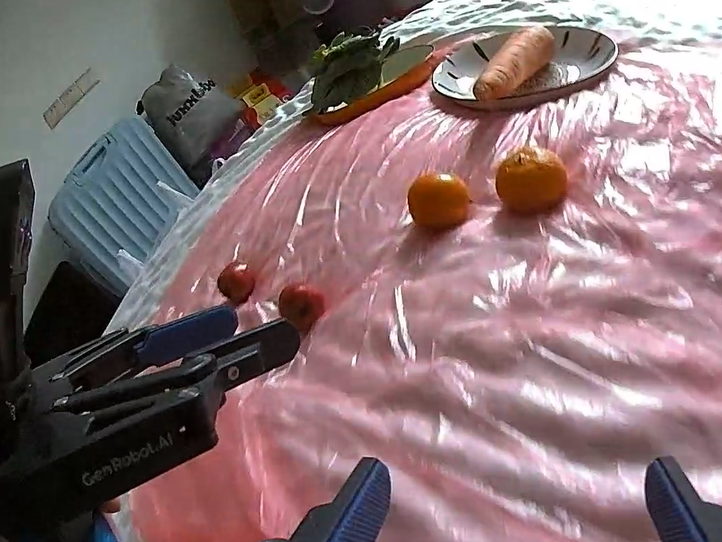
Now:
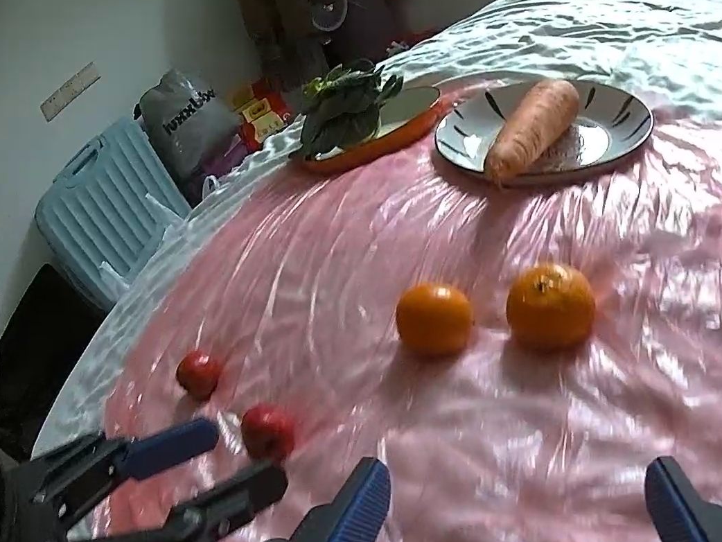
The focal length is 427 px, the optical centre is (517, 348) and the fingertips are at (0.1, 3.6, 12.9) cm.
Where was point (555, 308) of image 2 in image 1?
[533, 173]
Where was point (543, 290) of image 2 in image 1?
[522, 162]
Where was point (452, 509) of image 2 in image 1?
[455, 320]
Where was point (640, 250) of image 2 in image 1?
[601, 135]
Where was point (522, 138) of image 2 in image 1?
[503, 68]
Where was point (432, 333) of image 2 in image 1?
[437, 207]
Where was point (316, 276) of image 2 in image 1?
[338, 190]
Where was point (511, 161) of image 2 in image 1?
[495, 85]
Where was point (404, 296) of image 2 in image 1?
[414, 183]
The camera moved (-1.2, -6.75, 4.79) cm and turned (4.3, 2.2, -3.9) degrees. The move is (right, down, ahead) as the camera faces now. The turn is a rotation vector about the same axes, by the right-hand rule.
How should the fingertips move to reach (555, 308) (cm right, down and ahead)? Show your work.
In image 1: (533, 173)
Lens distortion: too large to triangulate
Depth by eye ≈ 20.2 cm
Right of the camera = (x - centre x) * depth / focal length = (555 - 517) * 20.2 / 427 = 1.8 cm
Down from the camera = (y - centre y) * depth / focal length = (308 - 348) * 20.2 / 427 = -1.9 cm
From the fingertips = (right, down, depth) - fingertips = (1.8, -1.9, 20.2) - (0.1, 3.6, 12.9) = (1.7, -5.5, 7.3) cm
Between the fingers? no
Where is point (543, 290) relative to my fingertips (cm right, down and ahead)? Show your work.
In image 1: (522, 162)
Lens distortion: too large to triangulate
Depth by eye ≈ 20.4 cm
Right of the camera = (x - centre x) * depth / focal length = (543 - 517) * 20.4 / 427 = 1.2 cm
Down from the camera = (y - centre y) * depth / focal length = (290 - 348) * 20.4 / 427 = -2.8 cm
From the fingertips = (right, down, depth) - fingertips = (1.2, -2.8, 20.4) - (0.1, 3.6, 12.9) = (1.1, -6.4, 7.5) cm
Between the fingers? no
